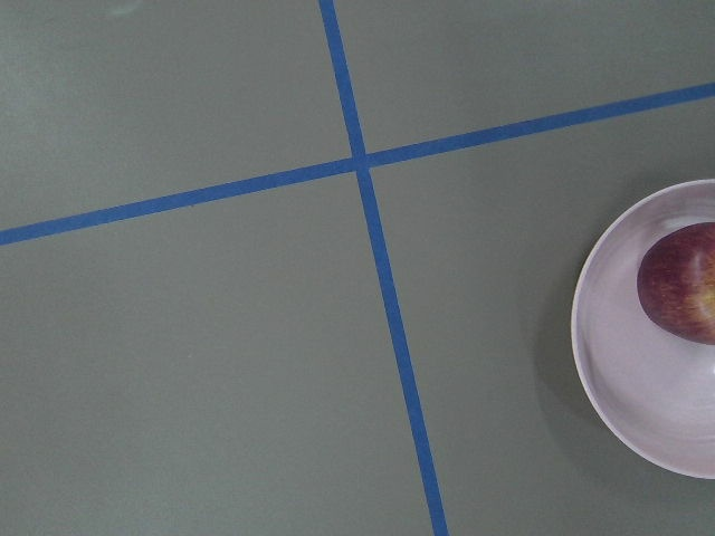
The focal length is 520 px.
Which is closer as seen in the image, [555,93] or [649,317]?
[649,317]

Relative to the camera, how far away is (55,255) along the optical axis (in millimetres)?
366

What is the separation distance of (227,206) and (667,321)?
300 millimetres

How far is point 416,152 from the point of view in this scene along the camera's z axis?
37.2 centimetres

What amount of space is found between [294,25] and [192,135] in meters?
0.108

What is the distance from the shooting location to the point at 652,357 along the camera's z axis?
364mm

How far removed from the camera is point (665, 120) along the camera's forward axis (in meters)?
0.374

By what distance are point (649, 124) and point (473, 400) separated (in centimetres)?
23.6

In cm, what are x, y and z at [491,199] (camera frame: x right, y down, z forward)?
(9.5, -5.1, 37.1)

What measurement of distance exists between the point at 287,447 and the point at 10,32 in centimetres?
35.7

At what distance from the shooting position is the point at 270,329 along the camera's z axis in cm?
36.7

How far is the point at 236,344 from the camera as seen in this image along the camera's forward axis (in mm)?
366

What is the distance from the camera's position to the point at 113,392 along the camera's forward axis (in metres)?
0.364

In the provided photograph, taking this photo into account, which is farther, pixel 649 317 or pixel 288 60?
pixel 288 60

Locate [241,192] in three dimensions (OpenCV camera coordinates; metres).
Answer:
(-0.082, -0.055, 0.369)

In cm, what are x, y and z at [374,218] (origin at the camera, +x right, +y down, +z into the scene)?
(1.2, -3.7, 37.0)

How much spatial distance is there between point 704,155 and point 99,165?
17.08 inches

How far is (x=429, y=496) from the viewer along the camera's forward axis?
14.40 inches

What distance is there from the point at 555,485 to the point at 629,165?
234 millimetres

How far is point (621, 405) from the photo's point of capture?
0.359 metres
